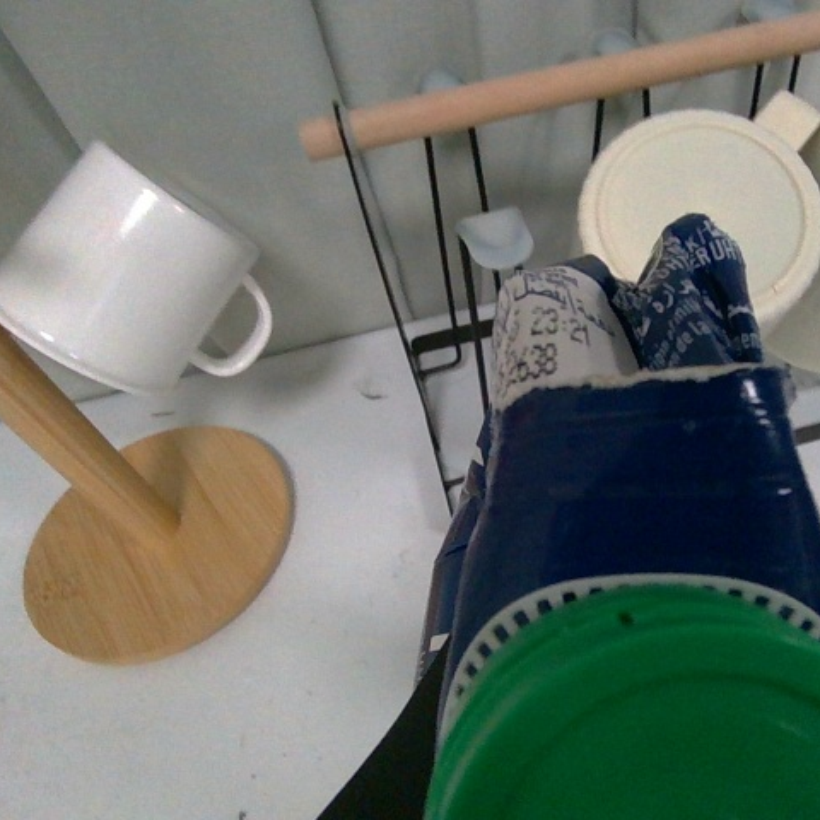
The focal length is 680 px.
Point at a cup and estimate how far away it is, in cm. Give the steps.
Position in the image: (123, 272)
Opposite edges: (88, 376), (196, 204)
Size in the image = √((196 - 88)² + (376 - 204)²) = 203 px
Actual size ≈ 7.0 cm
Distance from the camera = focal length · actual size / size in the image = 680 · 7.0 / 203 = 23.4 cm
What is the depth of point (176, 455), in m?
0.354
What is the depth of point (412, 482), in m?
0.347
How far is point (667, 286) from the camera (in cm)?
6.5
